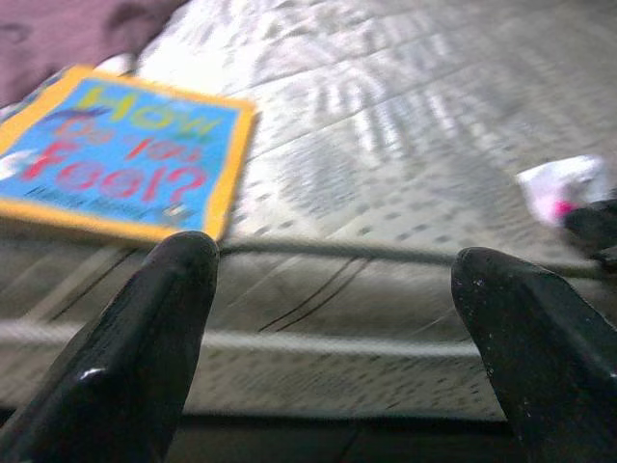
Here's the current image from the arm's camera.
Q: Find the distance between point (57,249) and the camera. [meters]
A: about 0.228 meters
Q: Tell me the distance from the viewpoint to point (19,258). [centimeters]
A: about 22.9 centimeters
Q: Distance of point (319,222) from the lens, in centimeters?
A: about 26.5 centimeters
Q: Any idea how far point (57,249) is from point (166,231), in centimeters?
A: about 6.5 centimeters
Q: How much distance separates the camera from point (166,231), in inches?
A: about 9.0 inches
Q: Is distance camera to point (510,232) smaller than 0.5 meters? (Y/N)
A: Y
